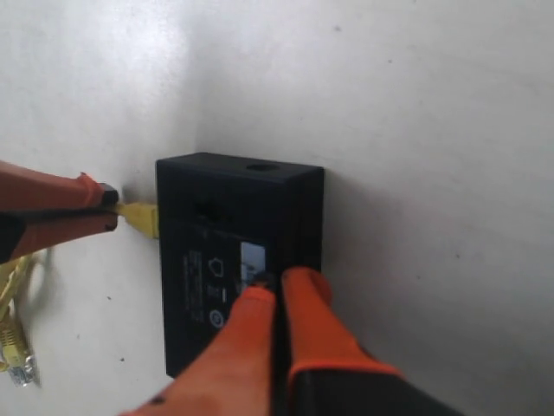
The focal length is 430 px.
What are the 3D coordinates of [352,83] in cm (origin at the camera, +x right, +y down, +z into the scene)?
(2.0, -2.9, 11.6)

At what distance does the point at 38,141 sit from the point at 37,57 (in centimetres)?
4.0

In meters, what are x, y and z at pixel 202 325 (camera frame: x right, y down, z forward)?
(-0.024, 0.043, 0.136)

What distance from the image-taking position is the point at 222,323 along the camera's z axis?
0.129 metres

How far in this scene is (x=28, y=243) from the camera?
13.7cm

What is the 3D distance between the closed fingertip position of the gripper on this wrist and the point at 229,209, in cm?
3.2

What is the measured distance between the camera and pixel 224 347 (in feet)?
0.258

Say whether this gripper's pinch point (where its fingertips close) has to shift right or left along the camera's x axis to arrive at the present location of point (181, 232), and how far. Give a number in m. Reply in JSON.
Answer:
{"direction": "left", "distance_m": 0.032}

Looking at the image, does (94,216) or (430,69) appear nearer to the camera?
(430,69)

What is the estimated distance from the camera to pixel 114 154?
181mm

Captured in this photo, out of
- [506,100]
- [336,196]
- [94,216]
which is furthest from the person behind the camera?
[94,216]

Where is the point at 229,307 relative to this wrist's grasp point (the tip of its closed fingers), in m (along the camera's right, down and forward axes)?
(-0.015, 0.001, 0.006)

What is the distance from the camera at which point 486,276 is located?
10.5 cm

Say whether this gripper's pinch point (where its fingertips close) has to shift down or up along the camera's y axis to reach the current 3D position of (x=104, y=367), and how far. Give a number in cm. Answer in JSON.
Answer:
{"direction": "down", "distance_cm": 5.6}

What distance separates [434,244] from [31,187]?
121 millimetres

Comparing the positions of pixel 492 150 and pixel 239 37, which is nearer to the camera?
pixel 492 150

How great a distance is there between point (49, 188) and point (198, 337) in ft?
0.227

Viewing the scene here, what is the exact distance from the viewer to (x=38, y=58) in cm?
20.0

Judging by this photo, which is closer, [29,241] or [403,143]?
[403,143]

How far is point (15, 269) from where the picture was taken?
239mm

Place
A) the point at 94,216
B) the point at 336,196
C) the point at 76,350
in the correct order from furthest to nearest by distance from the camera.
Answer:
the point at 76,350
the point at 94,216
the point at 336,196

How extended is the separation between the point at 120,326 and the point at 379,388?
0.168 meters

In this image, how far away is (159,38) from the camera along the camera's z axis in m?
0.154

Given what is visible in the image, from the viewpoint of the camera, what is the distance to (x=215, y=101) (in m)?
0.144

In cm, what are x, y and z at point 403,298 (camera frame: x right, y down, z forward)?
(3.5, 3.0, 11.9)
